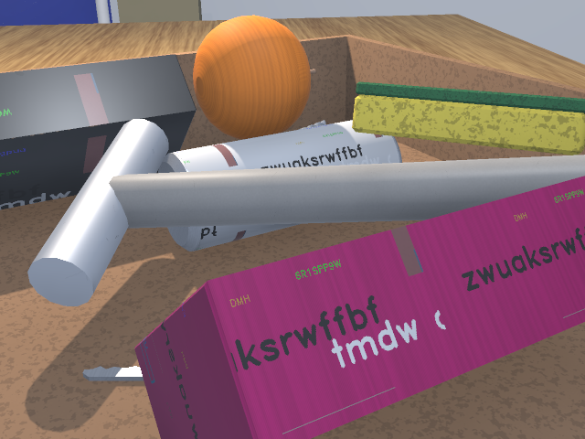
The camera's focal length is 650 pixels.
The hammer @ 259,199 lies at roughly 11.0 in from the camera.
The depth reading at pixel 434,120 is 11.9 in.
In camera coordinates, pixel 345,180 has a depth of 10.8 in.
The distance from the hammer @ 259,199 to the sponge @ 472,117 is 4.1 in.
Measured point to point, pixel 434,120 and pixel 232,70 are 4.3 in apart.
